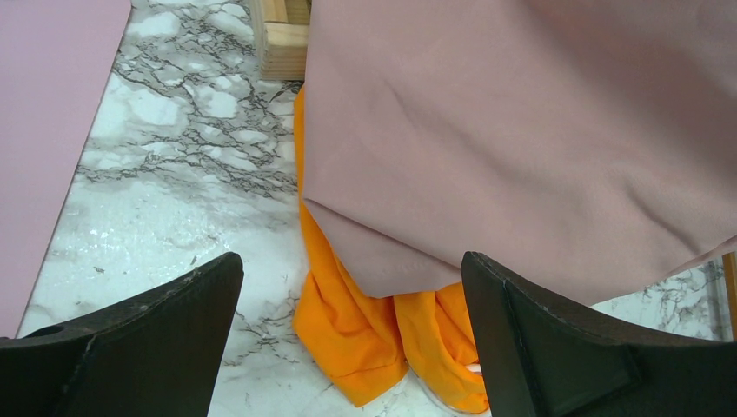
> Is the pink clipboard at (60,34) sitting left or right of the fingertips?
left
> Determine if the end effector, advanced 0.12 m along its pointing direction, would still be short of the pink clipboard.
Yep
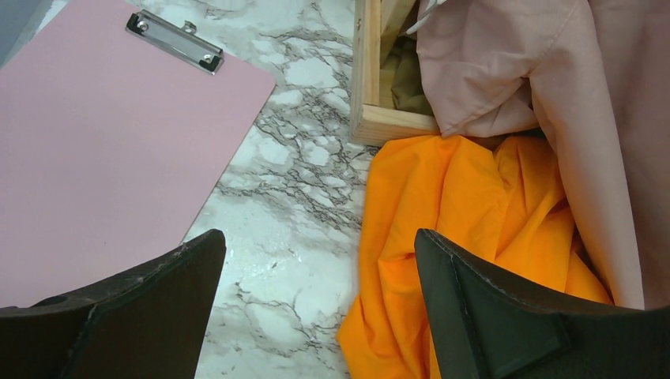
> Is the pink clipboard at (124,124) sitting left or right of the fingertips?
left
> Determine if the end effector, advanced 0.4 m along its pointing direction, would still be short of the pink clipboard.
Nope
